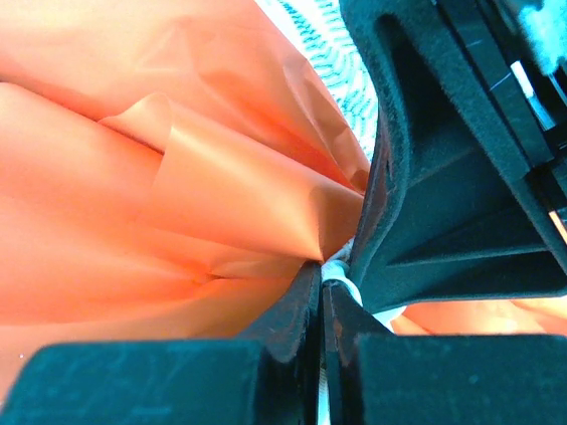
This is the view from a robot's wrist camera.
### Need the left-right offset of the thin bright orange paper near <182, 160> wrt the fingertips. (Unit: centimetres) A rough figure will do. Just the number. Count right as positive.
-4

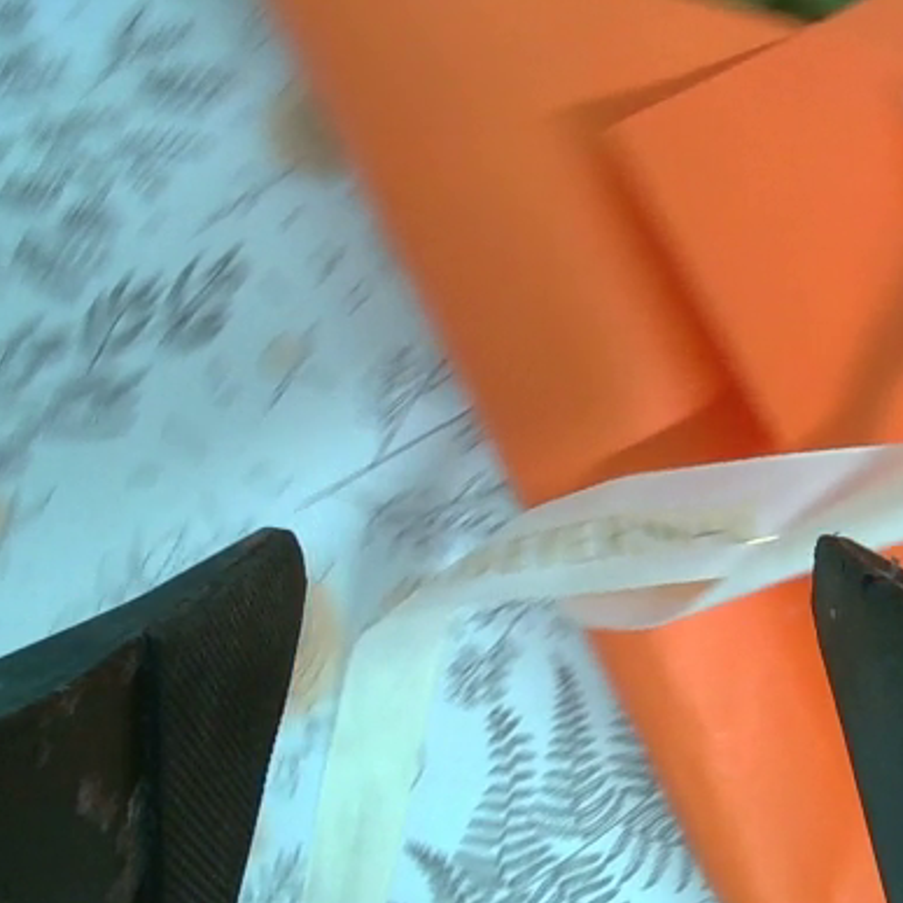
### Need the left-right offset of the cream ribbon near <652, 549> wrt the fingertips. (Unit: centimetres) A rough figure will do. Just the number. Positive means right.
2

